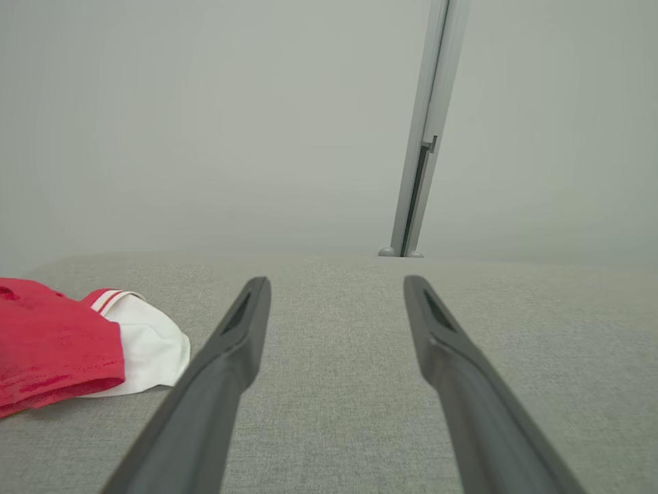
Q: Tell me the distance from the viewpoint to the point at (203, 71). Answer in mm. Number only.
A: 652
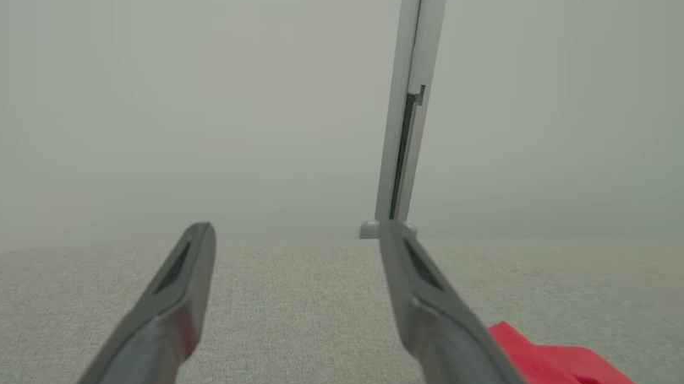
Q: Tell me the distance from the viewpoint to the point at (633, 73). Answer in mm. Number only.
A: 755
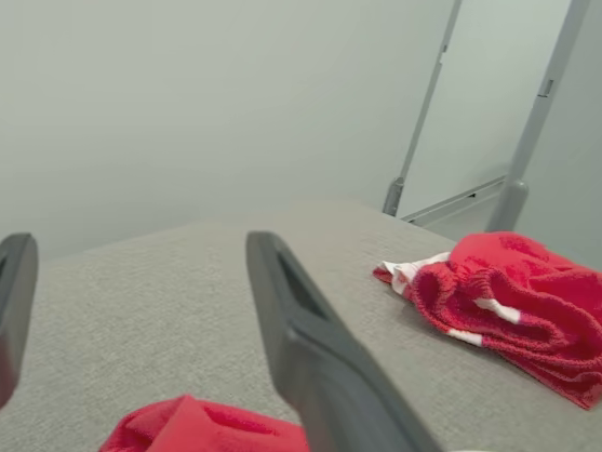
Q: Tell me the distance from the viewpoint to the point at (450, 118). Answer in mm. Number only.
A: 1306
